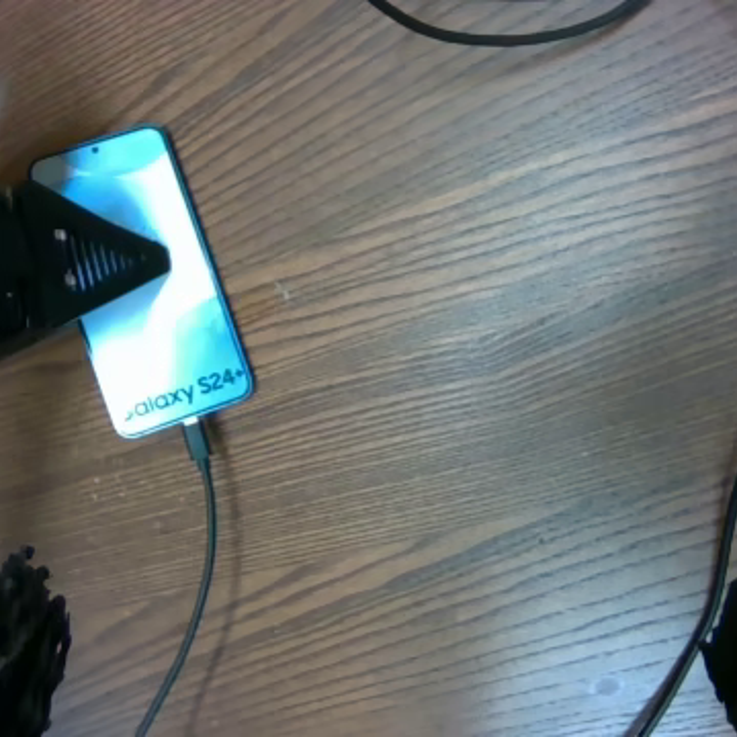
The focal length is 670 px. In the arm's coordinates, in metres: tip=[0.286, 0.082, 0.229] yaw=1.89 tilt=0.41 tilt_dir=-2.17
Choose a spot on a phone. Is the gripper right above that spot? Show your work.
Phone: at (166, 351)
Going straight down, the gripper lands at: (525, 386)
Error right in the image ≈ -0.197 m
Error up in the image ≈ 0.012 m
Image right, in the arm's axes = (cos(yaw), sin(yaw)) = (cos(1.89), sin(1.89)) = (-0.314, 0.949)
Image up, in the arm's axes = (-sin(yaw), cos(yaw)) = (-0.949, -0.314)
Move = error right · image right + error up · image up = -0.197 · (-0.314, 0.949) + 0.012 · (-0.949, -0.314) = (0.050, -0.191) m
Goal = tip + move = (0.286, 0.082) + (0.050, -0.191) = (0.336, -0.109) m
Distance to move = √(0.050² + (-0.191)²) = 0.197 m
Lined up (within 0.02 m)? 0.197 ≥ 0.02, so no
